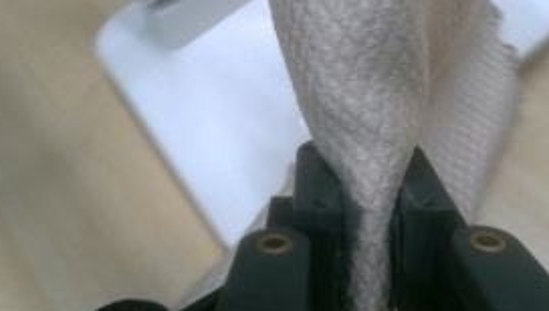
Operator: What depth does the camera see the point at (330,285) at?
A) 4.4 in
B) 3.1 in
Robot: B
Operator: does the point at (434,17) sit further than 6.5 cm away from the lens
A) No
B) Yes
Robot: B
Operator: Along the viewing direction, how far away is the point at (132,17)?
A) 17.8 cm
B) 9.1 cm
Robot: A
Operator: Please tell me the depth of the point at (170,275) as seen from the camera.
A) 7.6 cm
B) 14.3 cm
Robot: B
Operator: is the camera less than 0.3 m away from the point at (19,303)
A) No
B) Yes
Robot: B
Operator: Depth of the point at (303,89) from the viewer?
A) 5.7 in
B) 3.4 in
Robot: B
